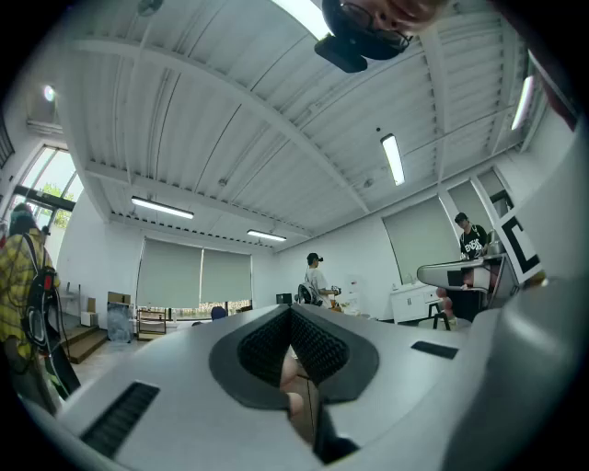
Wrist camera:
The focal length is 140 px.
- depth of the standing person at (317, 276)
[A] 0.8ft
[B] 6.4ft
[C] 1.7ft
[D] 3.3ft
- [B]
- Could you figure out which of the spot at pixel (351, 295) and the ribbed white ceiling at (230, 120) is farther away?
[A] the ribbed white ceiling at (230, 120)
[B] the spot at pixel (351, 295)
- [B]
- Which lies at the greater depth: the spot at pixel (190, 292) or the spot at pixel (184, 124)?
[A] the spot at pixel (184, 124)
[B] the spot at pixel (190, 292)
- [B]
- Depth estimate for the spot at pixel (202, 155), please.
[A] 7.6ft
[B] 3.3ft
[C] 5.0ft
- [C]
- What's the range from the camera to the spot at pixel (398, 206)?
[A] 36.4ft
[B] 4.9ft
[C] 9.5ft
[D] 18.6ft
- [C]
